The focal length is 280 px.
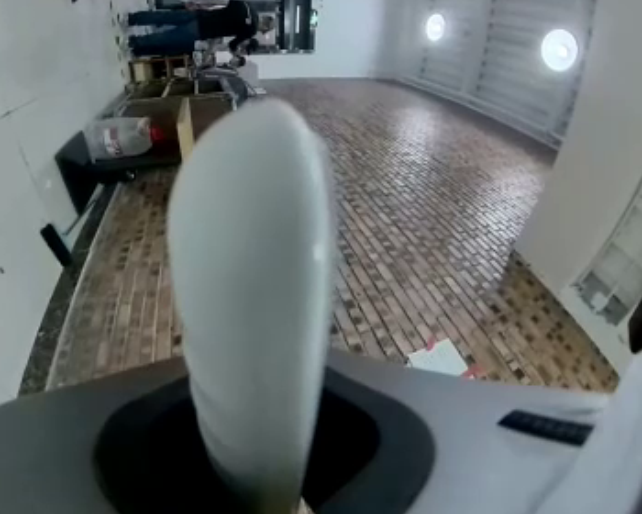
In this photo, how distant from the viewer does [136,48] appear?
199.5 centimetres

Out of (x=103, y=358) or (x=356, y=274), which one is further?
(x=356, y=274)

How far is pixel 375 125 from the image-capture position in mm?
2954

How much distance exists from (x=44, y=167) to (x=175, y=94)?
4.894 feet

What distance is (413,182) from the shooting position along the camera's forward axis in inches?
80.02

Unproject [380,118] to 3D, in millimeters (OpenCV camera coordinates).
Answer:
(795, -1665, 3187)

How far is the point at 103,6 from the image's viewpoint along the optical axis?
118.0 cm

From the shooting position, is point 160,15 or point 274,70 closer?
point 160,15

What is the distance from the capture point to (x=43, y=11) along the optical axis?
0.55m

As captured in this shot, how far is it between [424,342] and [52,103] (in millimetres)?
2030

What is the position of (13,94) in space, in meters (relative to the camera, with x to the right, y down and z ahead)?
(-1.168, -0.590, 0.528)

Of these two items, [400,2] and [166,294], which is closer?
[166,294]

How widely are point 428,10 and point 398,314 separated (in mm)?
6988

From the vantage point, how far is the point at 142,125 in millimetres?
1311

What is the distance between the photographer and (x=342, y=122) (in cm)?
294.2

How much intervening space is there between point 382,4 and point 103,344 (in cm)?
698.7

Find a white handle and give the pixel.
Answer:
[254,274]

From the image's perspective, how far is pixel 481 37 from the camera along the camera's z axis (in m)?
4.04
